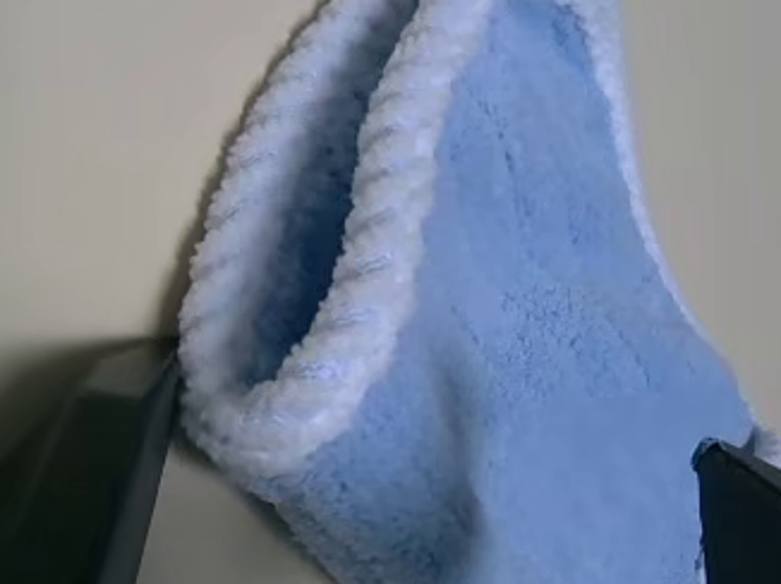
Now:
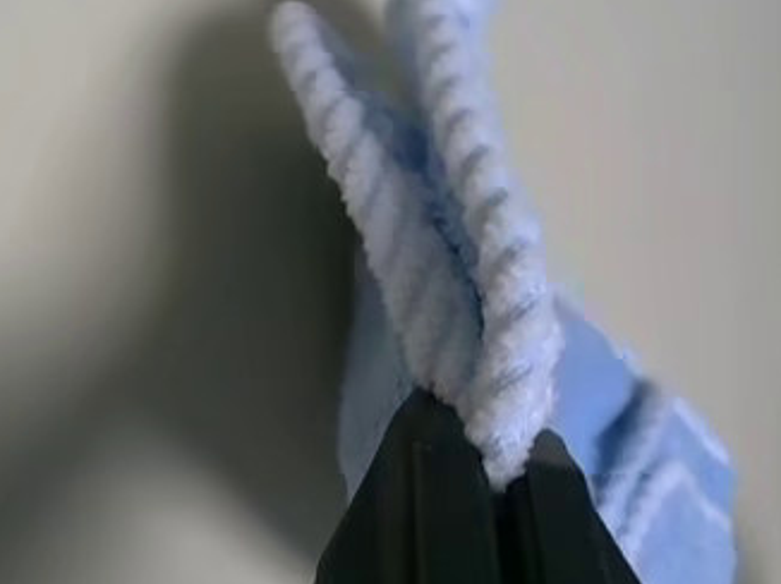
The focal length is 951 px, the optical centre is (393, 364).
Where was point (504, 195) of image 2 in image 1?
moved
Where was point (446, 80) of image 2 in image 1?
moved
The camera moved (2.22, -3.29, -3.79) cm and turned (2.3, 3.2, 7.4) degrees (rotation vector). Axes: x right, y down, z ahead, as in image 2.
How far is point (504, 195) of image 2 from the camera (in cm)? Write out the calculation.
Match in image 1: it moved, so can't triangulate
Depth: about 12.1 cm
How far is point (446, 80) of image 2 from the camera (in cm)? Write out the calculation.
Match in image 1: it moved, so can't triangulate
Depth: about 13.1 cm
